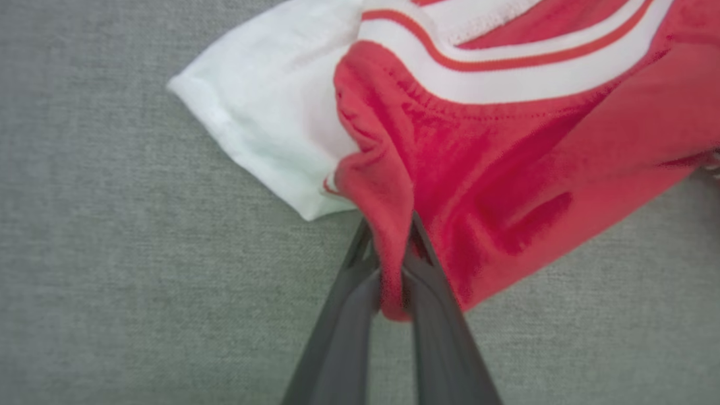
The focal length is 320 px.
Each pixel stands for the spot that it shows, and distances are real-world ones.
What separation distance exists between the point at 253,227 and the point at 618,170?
12.3cm

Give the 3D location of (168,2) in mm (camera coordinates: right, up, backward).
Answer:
(-62, 65, -104)

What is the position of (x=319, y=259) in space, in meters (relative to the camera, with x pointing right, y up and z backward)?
(-0.013, -0.019, -0.106)

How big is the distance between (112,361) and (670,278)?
20.1 centimetres

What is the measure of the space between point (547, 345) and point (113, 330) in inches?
5.77

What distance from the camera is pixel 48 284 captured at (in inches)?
3.97

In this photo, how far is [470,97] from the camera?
10.3 cm

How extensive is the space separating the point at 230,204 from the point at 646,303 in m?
0.15

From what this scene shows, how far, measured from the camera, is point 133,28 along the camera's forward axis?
10.3cm

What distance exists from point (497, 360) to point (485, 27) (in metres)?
0.12

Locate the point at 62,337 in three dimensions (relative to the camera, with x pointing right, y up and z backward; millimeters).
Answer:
(-94, -43, -102)

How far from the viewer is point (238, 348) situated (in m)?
0.11

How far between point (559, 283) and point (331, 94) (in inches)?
4.07

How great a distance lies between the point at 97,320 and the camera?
10.3 centimetres

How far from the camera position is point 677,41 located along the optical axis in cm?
11.1

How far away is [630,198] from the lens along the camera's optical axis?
107 millimetres

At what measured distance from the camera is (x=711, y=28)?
0.11m

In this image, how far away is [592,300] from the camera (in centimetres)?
11.3
